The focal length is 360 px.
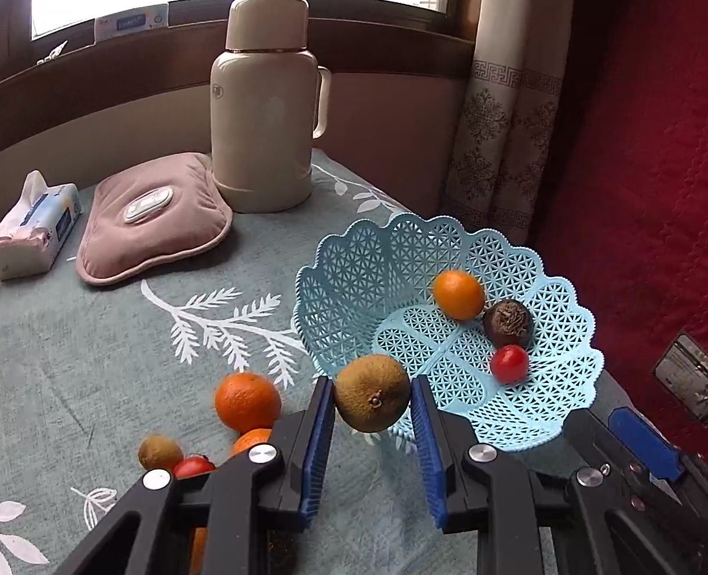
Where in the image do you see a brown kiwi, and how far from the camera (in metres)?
[371,392], 0.112 metres

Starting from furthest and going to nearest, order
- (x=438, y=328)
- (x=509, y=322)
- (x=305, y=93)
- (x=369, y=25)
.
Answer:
(x=369, y=25), (x=305, y=93), (x=438, y=328), (x=509, y=322)

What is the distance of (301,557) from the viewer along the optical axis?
148 millimetres

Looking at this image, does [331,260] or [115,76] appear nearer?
[331,260]

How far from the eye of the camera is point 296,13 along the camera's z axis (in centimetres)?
28.5

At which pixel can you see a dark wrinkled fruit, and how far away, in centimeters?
[507, 323], 25.6 centimeters

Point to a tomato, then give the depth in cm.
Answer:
(509,363), 22.7 cm

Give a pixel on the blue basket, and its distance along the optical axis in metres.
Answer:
(353, 272), 0.283 metres

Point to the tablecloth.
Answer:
(87, 353)

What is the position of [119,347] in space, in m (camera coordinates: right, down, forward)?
(-0.184, 0.046, 0.233)

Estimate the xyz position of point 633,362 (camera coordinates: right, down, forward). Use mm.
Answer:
(799, 212, 777)

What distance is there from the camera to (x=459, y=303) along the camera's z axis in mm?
273

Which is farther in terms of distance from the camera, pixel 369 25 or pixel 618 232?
pixel 618 232

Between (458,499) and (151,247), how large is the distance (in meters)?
0.319

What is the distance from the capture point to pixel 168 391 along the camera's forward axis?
0.214 meters

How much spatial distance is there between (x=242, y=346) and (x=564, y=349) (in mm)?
240

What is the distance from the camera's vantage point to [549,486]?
2.52 inches

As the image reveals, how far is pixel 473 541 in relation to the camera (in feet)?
0.513

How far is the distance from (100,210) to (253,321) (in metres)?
0.256

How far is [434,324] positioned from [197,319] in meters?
0.190

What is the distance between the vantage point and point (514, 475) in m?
0.064

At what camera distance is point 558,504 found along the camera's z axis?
0.057m
